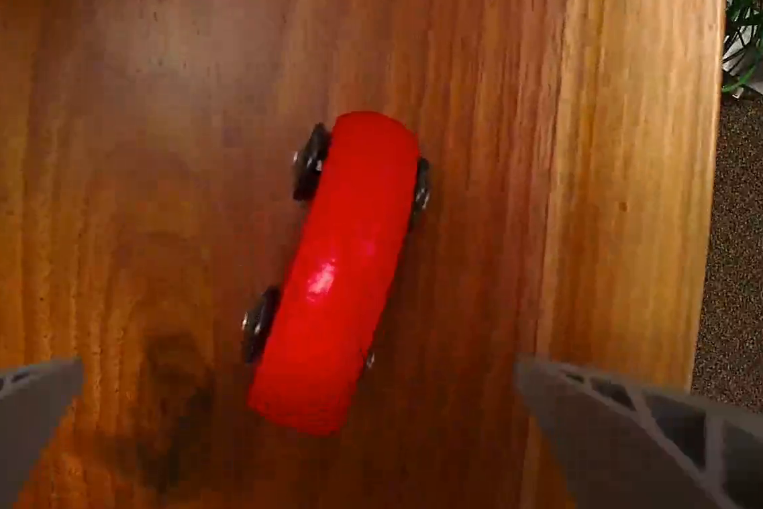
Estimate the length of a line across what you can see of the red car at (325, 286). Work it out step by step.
True size ~ 7.3 cm
Opposite edges: (280, 424), (383, 115)
Size in pixels = sqrt((383 - 280)**2 + (424 - 115)**2) = 326 px
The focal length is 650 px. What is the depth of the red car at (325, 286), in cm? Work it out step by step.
Distance from the camera = focal length * true size / size in pixels = 650 * 7.3 / 326 = 14.6 cm
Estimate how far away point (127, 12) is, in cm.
16.6
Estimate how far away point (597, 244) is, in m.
0.169
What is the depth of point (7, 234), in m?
0.171
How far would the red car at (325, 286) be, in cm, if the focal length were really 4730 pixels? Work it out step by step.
Distance from the camera = focal length * true size / size in pixels = 4730 * 7.3 / 326 = 105.9 cm
